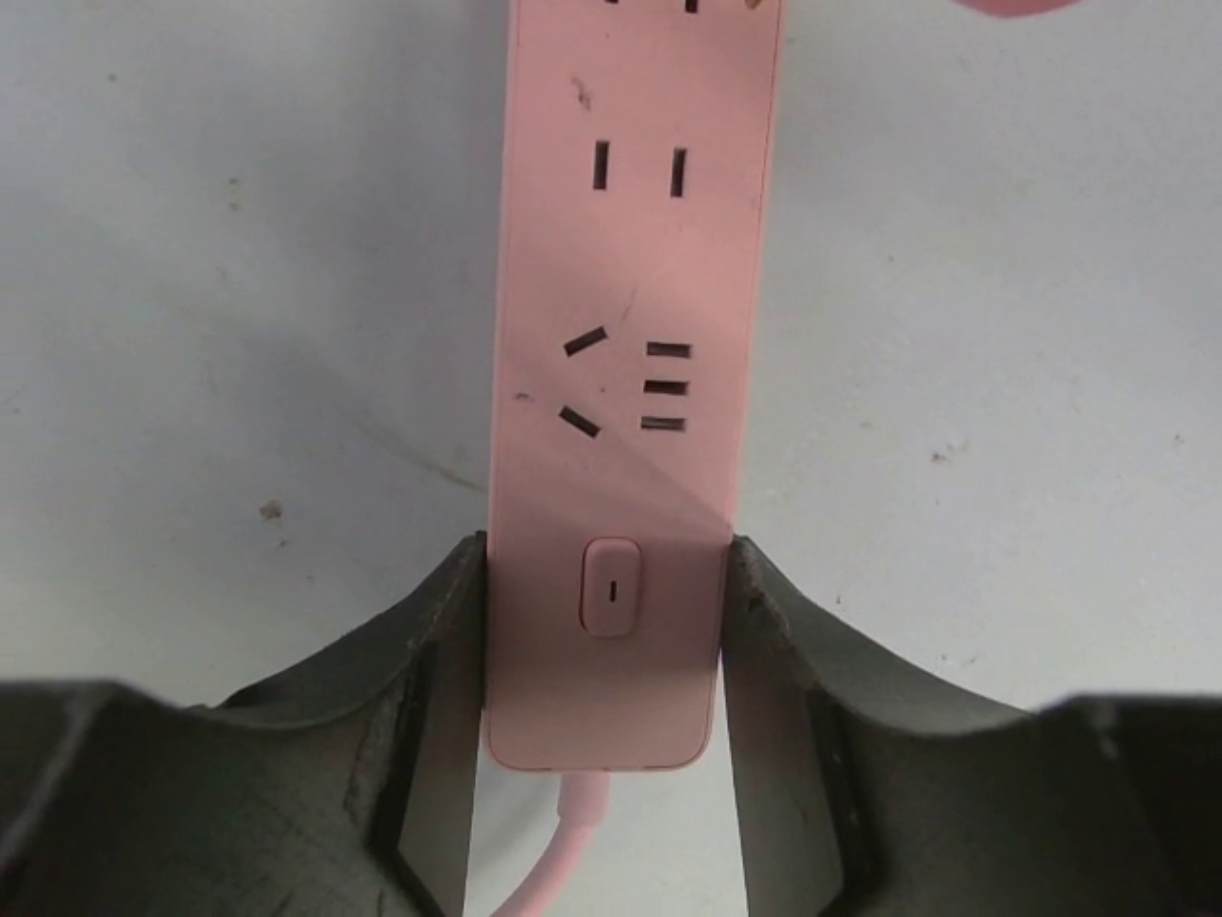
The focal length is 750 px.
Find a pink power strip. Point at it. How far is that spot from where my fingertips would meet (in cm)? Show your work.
Where the fingertips would meet: pixel (608, 553), depth ≈ 14.9 cm
Pink power strip: pixel (631, 383), depth ≈ 13.1 cm
Forward = object depth - fingertip depth = 13.1 - 14.9 = -1.8 cm
Right of the fingertips ≈ 0.4 cm
Down from the fingertips ≈ -3.2 cm
Distance = √(forward² + right² + down²) = √((-1.8)² + 0.4² + (-3.2)²) = 3.7 cm
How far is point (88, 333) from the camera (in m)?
0.135
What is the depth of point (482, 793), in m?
0.167
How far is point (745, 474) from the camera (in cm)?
16.3
